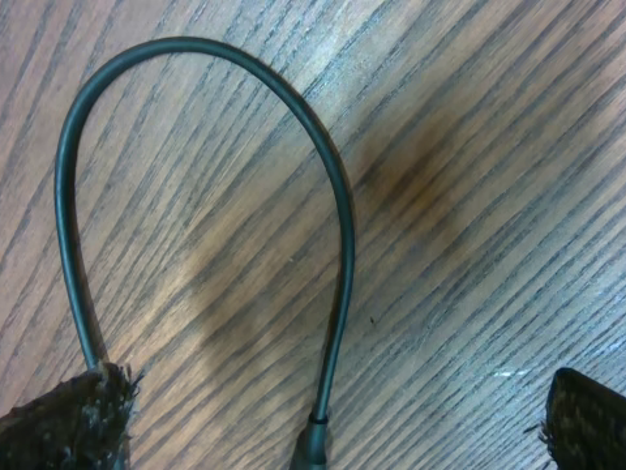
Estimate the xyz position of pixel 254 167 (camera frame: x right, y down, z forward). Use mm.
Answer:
(-17, -20, 126)

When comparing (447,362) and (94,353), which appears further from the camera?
(94,353)

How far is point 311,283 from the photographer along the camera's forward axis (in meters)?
0.132

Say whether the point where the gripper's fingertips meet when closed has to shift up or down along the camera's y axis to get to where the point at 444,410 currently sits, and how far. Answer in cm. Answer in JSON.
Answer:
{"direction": "down", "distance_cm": 2.3}

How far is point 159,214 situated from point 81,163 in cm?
2.9

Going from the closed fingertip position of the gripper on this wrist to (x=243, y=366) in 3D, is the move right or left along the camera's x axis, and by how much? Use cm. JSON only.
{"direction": "left", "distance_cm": 3.0}

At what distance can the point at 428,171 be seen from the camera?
0.381 feet

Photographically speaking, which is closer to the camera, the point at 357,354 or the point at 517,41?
the point at 517,41

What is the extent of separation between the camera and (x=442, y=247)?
0.121 metres

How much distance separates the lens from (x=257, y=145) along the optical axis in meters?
0.124

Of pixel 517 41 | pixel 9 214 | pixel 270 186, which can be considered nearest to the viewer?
pixel 517 41

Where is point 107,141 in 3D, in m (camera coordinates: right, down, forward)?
(-0.062, -0.028, 0.133)

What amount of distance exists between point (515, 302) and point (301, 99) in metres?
0.085

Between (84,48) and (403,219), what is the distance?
4.12 inches

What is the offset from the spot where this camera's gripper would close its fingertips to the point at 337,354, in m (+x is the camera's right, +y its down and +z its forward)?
(0.001, 0.004, 0.043)

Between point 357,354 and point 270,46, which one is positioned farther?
point 357,354

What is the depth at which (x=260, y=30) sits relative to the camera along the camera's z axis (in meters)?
0.115

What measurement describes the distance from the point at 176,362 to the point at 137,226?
4.9cm

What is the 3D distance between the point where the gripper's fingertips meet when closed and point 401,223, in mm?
50

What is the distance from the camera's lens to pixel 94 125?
0.132 metres

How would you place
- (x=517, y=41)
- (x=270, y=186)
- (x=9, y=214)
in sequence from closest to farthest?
(x=517, y=41) → (x=270, y=186) → (x=9, y=214)

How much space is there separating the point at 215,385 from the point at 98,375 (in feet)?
0.227

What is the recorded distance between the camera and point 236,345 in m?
0.144

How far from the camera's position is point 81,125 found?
5.21 inches

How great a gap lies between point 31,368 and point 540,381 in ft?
0.585

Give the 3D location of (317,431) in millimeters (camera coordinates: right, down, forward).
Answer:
(2, 67, 144)

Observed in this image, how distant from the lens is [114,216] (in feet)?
0.456
